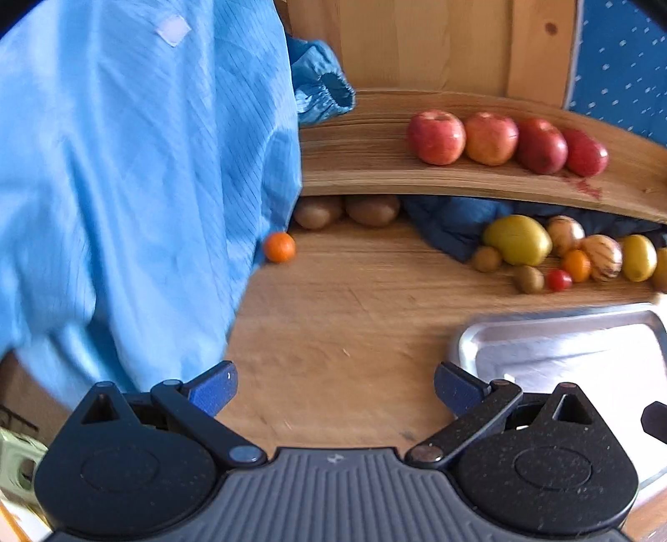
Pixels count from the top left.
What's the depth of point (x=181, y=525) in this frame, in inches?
1.4 inches
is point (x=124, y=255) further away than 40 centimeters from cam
no
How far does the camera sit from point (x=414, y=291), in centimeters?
29.8 centimeters
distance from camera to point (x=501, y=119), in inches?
11.2 inches
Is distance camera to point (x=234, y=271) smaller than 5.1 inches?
no
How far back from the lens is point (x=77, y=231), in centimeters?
12.3 centimeters
